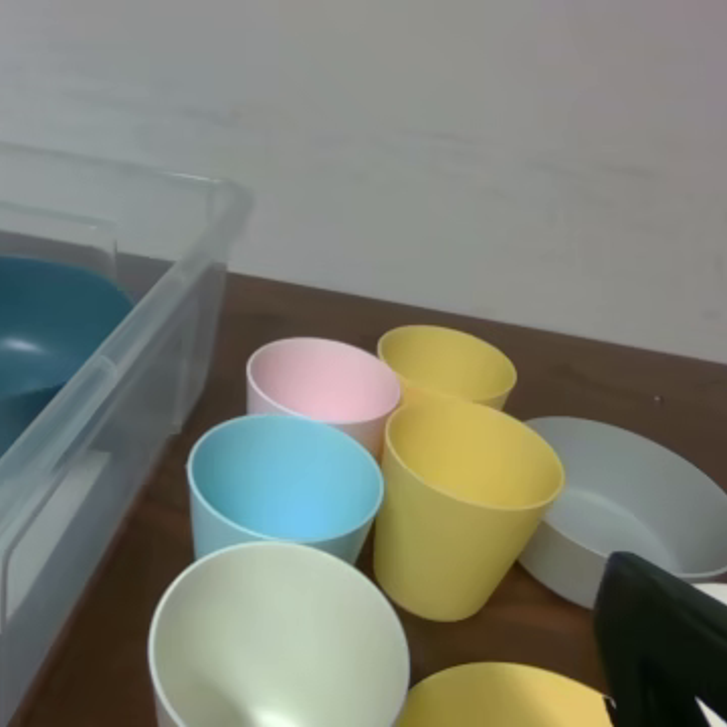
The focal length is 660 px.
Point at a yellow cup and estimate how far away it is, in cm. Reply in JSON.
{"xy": [469, 463], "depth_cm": 32.2}
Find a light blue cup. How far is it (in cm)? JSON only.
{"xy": [285, 475], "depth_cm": 29.6}
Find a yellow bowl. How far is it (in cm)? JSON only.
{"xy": [487, 693], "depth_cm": 23.1}
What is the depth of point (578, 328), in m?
0.595
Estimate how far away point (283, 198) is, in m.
0.586
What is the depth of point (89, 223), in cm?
42.4
